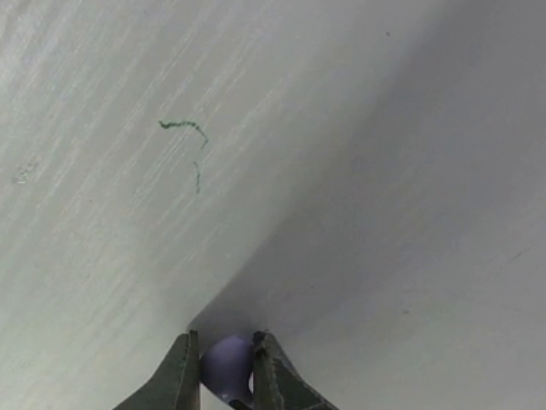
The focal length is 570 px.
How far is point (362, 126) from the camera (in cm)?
12.3
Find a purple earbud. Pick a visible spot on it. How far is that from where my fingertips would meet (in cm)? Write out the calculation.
Where the fingertips would meet: pixel (228, 344), depth ≈ 14.9 cm
Purple earbud: pixel (227, 359), depth ≈ 14.6 cm
Ahead = object depth - fingertip depth = 14.6 - 14.9 = -0.3 cm
Right of the fingertips ≈ 0.0 cm
Down from the fingertips ≈ 0.3 cm
Total distance = sqrt(ahead^2 + right^2 + down^2) = sqrt((-0.3)^2 + 0.0^2 + 0.3^2) = 0.4 cm
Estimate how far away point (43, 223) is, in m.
0.134
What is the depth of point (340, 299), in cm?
14.5
